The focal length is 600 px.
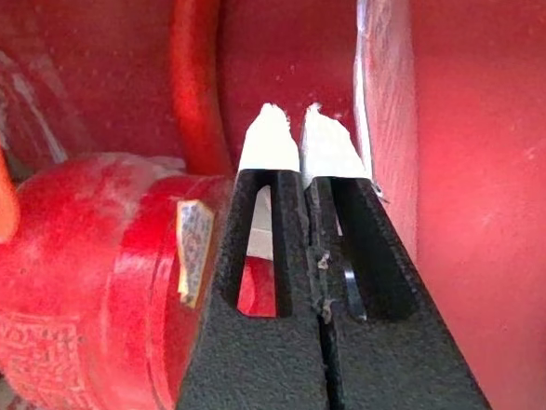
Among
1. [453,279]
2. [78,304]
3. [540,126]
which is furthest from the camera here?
[453,279]

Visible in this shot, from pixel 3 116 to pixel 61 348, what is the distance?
175 mm

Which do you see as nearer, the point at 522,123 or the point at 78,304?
the point at 78,304

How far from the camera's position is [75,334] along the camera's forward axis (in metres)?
0.197

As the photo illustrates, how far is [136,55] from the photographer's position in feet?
0.912

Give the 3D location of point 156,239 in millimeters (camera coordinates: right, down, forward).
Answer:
(-39, 11, 202)

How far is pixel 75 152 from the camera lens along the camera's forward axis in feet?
1.054

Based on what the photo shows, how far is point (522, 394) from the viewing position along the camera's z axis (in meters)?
0.323

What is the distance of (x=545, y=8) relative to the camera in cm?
21.6

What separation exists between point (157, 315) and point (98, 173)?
5.9cm

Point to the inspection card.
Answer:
[382,51]

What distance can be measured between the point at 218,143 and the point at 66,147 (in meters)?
0.104

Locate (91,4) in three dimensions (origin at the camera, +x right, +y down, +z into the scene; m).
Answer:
(-0.085, -0.094, 0.269)

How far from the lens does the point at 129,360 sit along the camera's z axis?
199mm

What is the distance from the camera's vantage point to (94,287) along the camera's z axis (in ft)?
0.646

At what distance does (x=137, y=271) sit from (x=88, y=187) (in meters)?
0.038

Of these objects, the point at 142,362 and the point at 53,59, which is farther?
the point at 53,59

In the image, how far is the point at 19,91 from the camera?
0.309 m
